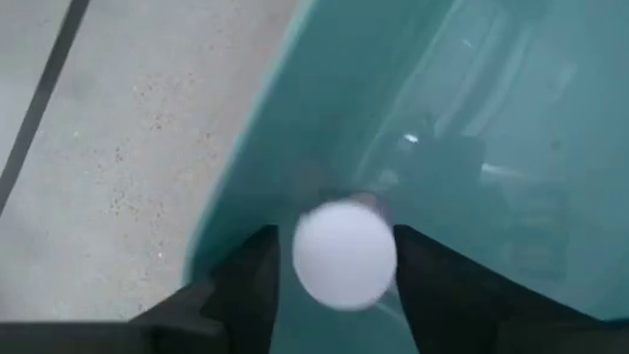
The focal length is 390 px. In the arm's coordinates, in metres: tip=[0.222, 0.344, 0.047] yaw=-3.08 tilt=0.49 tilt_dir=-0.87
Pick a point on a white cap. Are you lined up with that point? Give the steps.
White cap: at (343, 244)
Where the gripper would land: (338, 244)
Gap right in the picture: about 0.004 m
Gap up in the picture: about 0.002 m
Picture right, in the arm's axes = (cos(yaw), sin(yaw)) = (cos(-3.08), sin(-3.08)) = (-0.998, -0.062)
Picture up, in the arm's axes = (-sin(yaw), cos(yaw)) = (0.062, -0.998)
Move = gap right * picture right + gap up * picture up = 0.004 * (-0.998, -0.062) + 0.002 * (0.062, -0.998) = (-0.004, -0.002) m
Target = tip + move = (0.222, 0.344) + (-0.004, -0.002) = (0.218, 0.342) m
Distance to move = sqrt((-0.004)^2 + (-0.002)^2) = 0.004 m
Lined up (within 0.02 m)? 0.004 < 0.02, so yes
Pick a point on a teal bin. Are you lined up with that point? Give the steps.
Teal bin: at (467, 96)
Where the gripper would land: (338, 244)
Gap right in the picture: about 0.039 m
Gap up in the picture: about 0.049 m
Picture right, in the arm's axes = (cos(yaw), sin(yaw)) = (cos(-3.08), sin(-3.08)) = (-0.998, -0.062)
Picture up, in the arm's axes = (-sin(yaw), cos(yaw)) = (0.062, -0.998)
Move = gap right * picture right + gap up * picture up = 0.039 * (-0.998, -0.062) + 0.049 * (0.062, -0.998) = (-0.036, -0.051) m
Target = tip + move = (0.222, 0.344) + (-0.036, -0.051) = (0.186, 0.293) m
Distance to move = sqrt((-0.036)^2 + (-0.051)^2) = 0.062 m
Lined up (within 0.02 m)? 0.062 >= 0.02, so no
